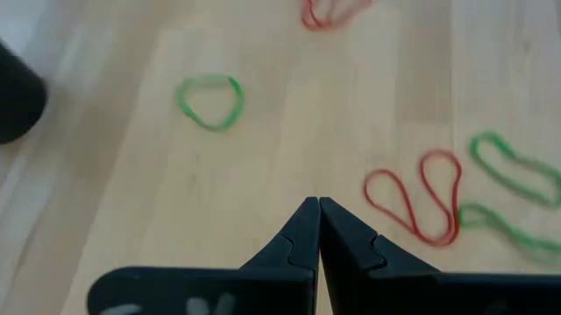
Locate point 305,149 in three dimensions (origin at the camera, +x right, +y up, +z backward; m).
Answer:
(0.019, 0.009, -0.237)

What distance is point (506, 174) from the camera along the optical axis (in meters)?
0.22

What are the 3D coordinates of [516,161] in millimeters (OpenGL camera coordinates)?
(185, -1, -222)

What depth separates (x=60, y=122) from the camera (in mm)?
261

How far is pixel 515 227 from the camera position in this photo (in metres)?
0.21

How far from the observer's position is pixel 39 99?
26.1 cm

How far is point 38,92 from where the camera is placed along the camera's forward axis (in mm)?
259

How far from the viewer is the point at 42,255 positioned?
0.22m

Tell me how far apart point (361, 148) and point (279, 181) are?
0.240ft

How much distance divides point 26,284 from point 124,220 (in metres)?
0.09

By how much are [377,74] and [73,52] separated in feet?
0.99

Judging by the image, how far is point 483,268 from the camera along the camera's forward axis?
20.0 cm

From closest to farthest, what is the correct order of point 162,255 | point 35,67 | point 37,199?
1. point 162,255
2. point 37,199
3. point 35,67

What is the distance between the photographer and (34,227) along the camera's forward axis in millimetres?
232

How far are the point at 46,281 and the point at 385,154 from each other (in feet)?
0.94

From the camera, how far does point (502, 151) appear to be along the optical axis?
0.737 ft

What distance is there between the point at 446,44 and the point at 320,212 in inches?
9.87

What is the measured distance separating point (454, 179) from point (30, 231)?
1.131 feet

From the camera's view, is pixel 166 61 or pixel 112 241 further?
pixel 166 61

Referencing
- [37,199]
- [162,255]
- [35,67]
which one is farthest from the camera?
[35,67]

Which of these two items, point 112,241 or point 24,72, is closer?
point 112,241

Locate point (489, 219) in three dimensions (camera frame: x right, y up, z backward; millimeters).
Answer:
(154, -44, -210)
